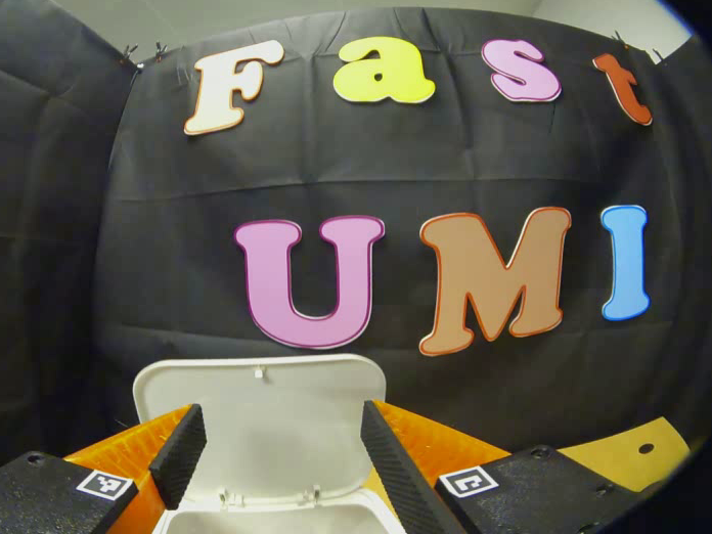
Relative to the camera, the spot at column 201, row 350 sits at a depth of 0.692 m.
Of the spot at column 364, row 90 and the spot at column 284, row 465, the one farther from the camera is the spot at column 364, row 90.
Comparing the spot at column 241, row 401 with the spot at column 444, row 405, the object at greater depth is the spot at column 444, row 405.
The camera is separated from the spot at column 204, row 144 by 0.670 m.
